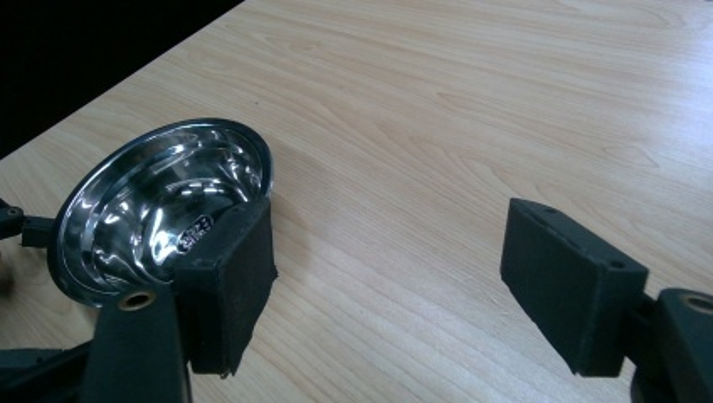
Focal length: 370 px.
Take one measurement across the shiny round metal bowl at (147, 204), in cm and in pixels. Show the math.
Physical size: about 13.4 cm
Edge pixels: (60, 288), (244, 126)
Size in the image = sqrt((244 - 60)^2 + (288 - 126)^2) = 245 px
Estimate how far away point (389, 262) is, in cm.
21.6
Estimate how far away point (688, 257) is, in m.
0.19
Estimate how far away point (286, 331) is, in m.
0.20
